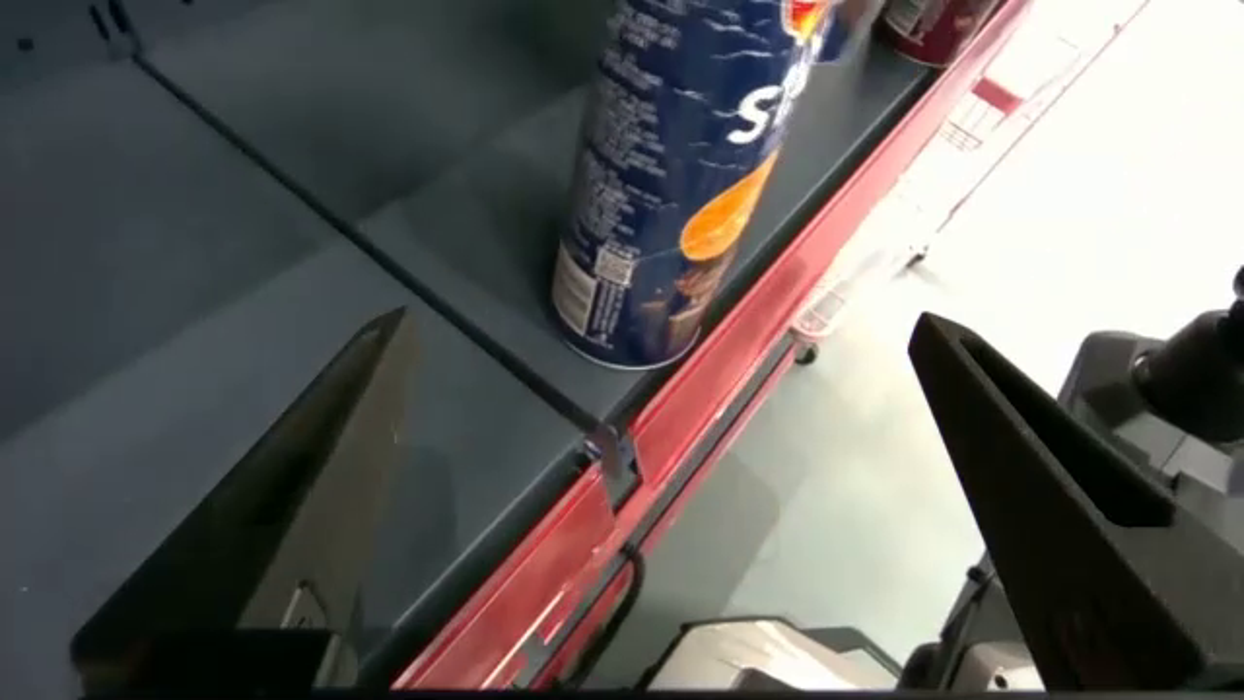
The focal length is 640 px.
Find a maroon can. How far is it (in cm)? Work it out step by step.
Position in the image: (926, 45)
Edge pixels: (881, 34), (974, 34)
Apparent size = 974 − 881 = 93 px
Physical size ≈ 6.0 cm
Depth = focal length × physical size / apparent size = 640 × 6.0 / 93 = 41.3 cm
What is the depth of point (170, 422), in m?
0.212
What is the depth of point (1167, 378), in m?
0.493
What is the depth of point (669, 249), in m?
0.203
